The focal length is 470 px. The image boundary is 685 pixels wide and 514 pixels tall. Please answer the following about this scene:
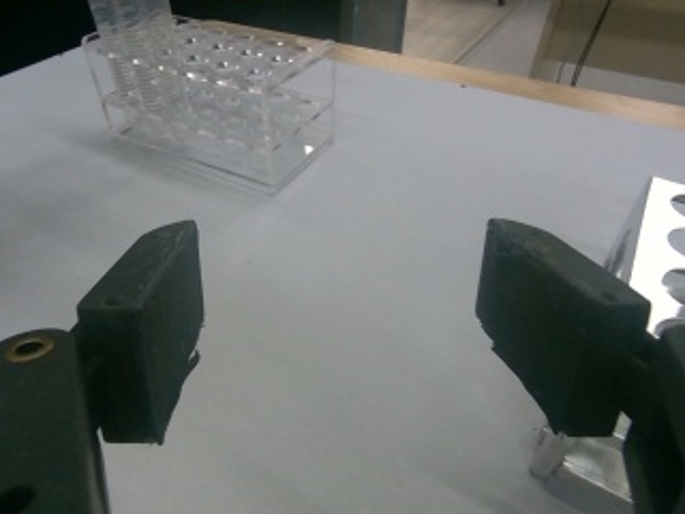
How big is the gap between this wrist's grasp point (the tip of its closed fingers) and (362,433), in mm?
96

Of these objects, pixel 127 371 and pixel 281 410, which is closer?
pixel 127 371

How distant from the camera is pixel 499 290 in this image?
0.318ft

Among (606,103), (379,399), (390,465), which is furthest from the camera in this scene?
(606,103)

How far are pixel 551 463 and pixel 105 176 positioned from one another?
305 millimetres

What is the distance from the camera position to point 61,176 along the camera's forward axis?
31.0 centimetres

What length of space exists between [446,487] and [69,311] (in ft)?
0.62

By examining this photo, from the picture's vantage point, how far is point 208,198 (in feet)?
0.97

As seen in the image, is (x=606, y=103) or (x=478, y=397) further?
(x=606, y=103)

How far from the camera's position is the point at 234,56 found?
0.29 meters

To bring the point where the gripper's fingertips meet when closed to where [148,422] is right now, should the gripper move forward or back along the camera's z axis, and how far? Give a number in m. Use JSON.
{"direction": "back", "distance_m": 0.041}

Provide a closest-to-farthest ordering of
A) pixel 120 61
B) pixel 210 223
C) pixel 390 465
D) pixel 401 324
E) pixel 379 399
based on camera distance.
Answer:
1. pixel 390 465
2. pixel 379 399
3. pixel 401 324
4. pixel 210 223
5. pixel 120 61

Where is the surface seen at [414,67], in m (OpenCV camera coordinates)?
(0.077, -0.206, 0.511)

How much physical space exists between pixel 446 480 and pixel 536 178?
22.1 cm

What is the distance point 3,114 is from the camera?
377 millimetres

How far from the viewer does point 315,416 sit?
18.9 centimetres

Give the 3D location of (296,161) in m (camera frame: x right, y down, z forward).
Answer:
(-0.033, -0.067, 0.324)

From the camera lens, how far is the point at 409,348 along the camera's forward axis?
0.22 m

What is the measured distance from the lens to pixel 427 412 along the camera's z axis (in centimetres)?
19.3

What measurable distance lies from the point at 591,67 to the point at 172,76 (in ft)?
4.66

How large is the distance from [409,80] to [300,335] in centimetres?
30.8

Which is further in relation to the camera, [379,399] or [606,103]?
[606,103]

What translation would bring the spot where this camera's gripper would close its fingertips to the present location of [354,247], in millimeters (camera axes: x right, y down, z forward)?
(6, -12, 153)

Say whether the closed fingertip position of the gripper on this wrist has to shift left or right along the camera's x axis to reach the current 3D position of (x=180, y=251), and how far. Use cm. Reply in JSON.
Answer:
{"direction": "left", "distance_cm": 3.2}

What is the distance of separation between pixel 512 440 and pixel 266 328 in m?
0.11

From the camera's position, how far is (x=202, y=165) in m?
0.32

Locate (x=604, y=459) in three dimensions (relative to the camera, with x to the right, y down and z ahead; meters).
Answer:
(0.088, 0.069, 0.164)
